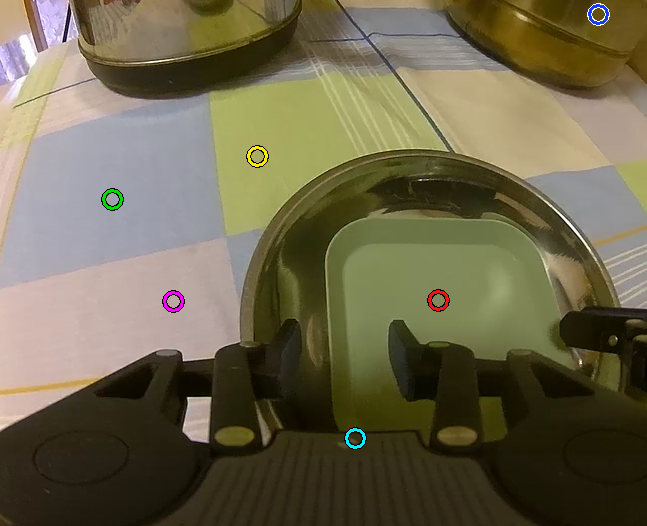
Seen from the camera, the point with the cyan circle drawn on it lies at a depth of 63 mm.
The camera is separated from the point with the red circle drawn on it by 208 mm.
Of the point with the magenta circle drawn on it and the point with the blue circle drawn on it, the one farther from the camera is the point with the blue circle drawn on it.
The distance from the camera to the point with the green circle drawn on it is 231 mm.
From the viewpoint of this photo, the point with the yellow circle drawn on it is 256 mm away.
